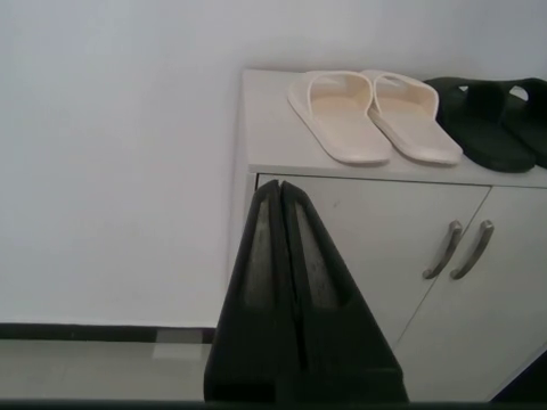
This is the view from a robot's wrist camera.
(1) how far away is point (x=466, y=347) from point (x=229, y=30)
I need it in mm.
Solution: Somewhere around 549 millimetres.
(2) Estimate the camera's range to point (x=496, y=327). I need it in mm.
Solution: Looks like 506 millimetres.
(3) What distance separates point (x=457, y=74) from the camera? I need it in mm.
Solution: Maybe 571 millimetres.
